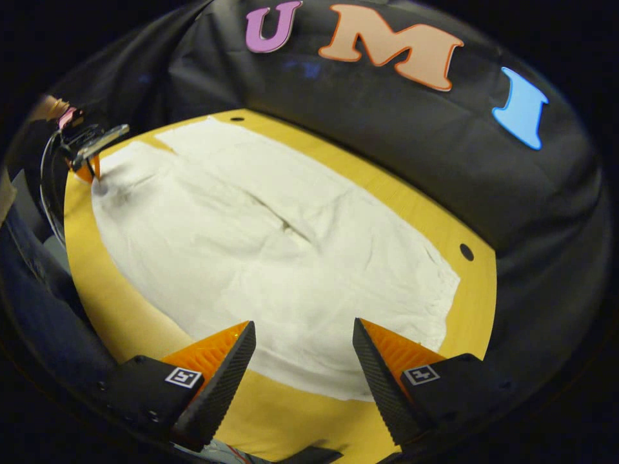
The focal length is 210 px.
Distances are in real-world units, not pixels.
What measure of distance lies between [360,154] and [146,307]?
56.3cm

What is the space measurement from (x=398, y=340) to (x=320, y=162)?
41.8 cm

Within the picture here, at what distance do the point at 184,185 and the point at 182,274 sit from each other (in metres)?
0.193

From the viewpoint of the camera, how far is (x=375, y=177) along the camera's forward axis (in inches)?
17.43

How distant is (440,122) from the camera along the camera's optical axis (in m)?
0.309

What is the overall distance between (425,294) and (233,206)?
1.096 ft

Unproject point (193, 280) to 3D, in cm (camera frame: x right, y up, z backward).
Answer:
(-14.1, -6.6, -21.7)

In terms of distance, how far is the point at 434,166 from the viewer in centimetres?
38.8

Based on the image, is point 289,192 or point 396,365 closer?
point 396,365

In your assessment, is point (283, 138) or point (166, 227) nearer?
point (166, 227)

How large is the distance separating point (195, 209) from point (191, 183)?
0.248 feet

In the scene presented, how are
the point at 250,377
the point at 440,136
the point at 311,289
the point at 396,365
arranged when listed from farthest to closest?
the point at 440,136, the point at 311,289, the point at 250,377, the point at 396,365

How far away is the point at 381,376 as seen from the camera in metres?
0.074

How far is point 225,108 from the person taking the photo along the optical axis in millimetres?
586

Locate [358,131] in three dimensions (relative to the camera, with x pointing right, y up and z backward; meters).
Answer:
(0.120, 0.278, -0.439)

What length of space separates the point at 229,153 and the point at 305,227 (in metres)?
0.270

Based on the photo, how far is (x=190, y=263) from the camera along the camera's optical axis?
0.751 ft

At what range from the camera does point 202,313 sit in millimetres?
194

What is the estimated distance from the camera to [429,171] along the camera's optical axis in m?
0.404

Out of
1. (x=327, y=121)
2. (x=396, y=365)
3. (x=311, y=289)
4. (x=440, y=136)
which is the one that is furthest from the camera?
(x=327, y=121)

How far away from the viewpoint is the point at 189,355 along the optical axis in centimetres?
8.2

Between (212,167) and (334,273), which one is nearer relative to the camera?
(334,273)

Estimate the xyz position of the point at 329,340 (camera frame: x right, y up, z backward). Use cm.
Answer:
(2.3, -13.8, -20.2)
